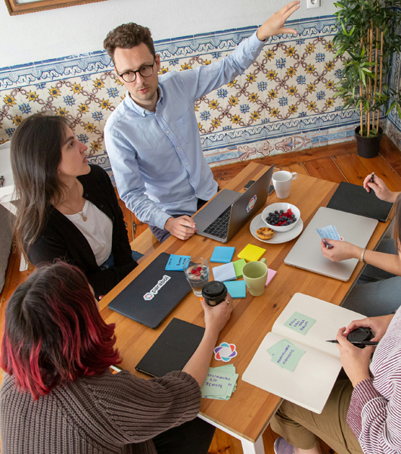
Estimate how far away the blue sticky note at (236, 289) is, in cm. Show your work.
Opposite edges: (223, 283), (245, 283)
Physical span ≈ 7.3 cm
Apparent span = 245 − 223 = 22 px
Focal length ≈ 380 px
Distance from the camera = focal length × physical span / apparent span = 380 × 7.3 / 22 = 126.1 cm
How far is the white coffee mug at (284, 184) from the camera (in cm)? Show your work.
Opposite edges: (284, 170), (284, 198)
Physical span ≈ 11.8 cm
Apparent span = 198 − 170 = 28 px
Distance from the camera = focal length × physical span / apparent span = 380 × 11.8 / 28 = 160.1 cm
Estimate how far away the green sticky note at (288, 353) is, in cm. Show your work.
Opposite edges: (266, 350), (295, 368)
Physical span ≈ 9.6 cm
Apparent span = √((295 − 266)² + (368 − 350)²) = 34 px
Distance from the camera = focal length × physical span / apparent span = 380 × 9.6 / 34 = 107.3 cm
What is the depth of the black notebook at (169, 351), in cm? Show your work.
Opposite edges: (193, 324), (152, 376)
Physical span ≈ 20.3 cm
Apparent span = √((193 − 152)² + (376 − 324)²) = 66 px
Distance from the camera = focal length × physical span / apparent span = 380 × 20.3 / 66 = 116.9 cm
